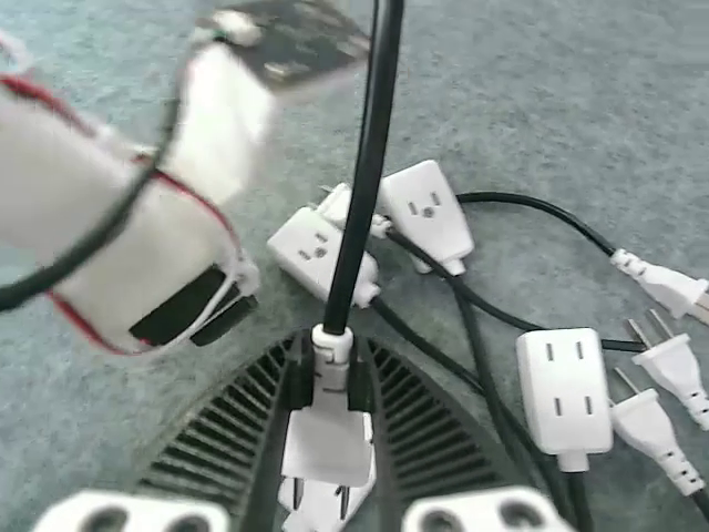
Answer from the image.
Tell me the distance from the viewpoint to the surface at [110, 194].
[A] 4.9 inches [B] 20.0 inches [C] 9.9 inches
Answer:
A
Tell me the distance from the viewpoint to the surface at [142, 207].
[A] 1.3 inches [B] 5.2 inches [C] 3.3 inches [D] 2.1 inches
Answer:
B
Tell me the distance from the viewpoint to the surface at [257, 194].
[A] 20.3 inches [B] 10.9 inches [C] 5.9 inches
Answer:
B
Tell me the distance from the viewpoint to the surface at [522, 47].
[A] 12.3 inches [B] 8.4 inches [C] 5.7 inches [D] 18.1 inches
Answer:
A
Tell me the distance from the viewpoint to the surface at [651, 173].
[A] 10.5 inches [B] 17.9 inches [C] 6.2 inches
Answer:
A
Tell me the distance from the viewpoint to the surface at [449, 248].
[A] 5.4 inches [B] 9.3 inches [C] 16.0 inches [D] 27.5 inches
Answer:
B
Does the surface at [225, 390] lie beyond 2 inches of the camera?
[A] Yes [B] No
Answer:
A
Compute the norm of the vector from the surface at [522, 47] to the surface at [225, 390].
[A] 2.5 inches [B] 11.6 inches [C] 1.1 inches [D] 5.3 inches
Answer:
B
